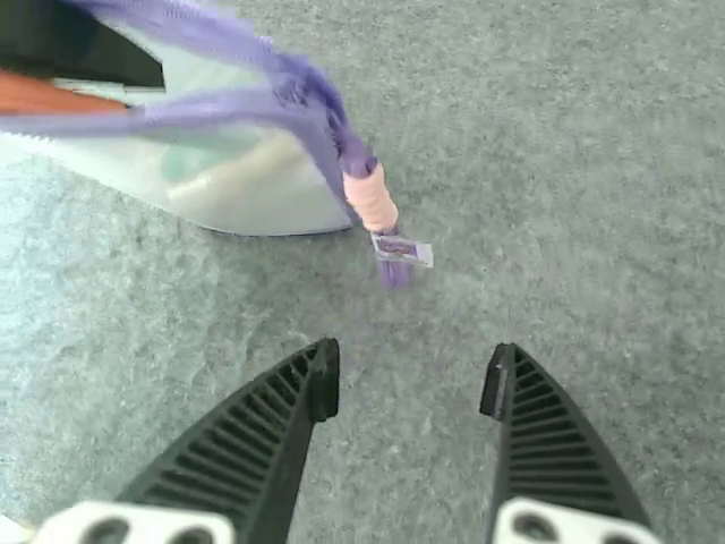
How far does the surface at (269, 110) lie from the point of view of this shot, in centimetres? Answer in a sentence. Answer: The camera is 17.0 centimetres from the surface at (269, 110).
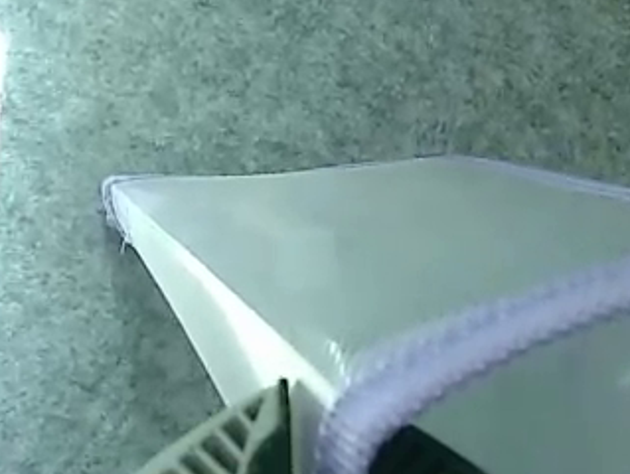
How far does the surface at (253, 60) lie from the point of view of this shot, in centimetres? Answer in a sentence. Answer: The camera is 32.3 centimetres from the surface at (253, 60).
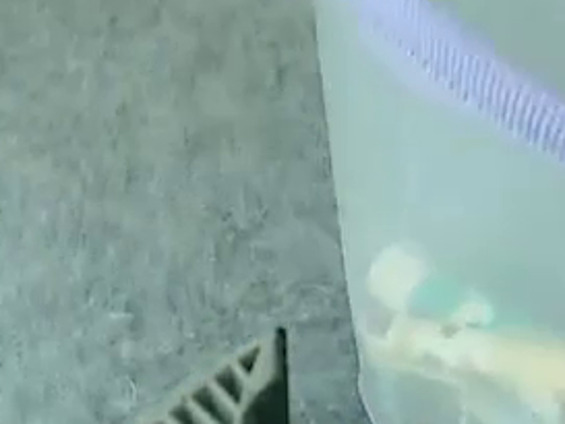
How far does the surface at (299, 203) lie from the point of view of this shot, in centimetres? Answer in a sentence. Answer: The camera is 37.0 centimetres from the surface at (299, 203).
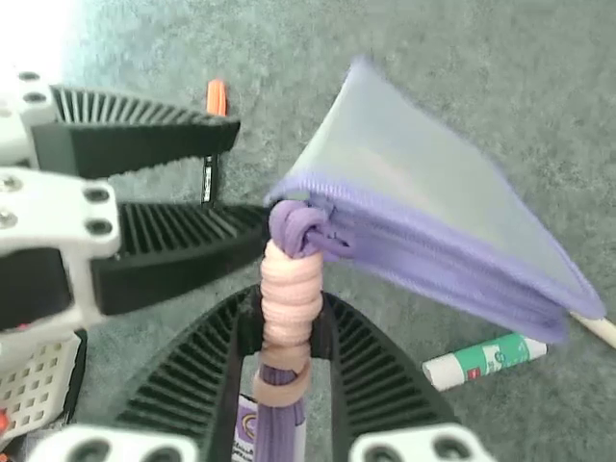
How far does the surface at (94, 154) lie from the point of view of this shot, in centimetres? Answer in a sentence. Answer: The camera is 14.9 centimetres from the surface at (94, 154).
